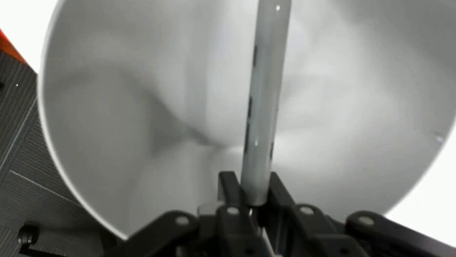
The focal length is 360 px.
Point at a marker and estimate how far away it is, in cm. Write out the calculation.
Position in the image: (267, 87)
Opposite edges: (249, 90), (279, 94)
Apparent size = sqrt((279 - 249)^2 + (94 - 90)^2) = 30 px
Actual size ≈ 1.1 cm
Distance from the camera = focal length * actual size / apparent size = 360 * 1.1 / 30 = 13.2 cm
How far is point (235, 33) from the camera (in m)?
0.194
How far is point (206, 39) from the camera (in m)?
0.196
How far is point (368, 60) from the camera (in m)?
0.184
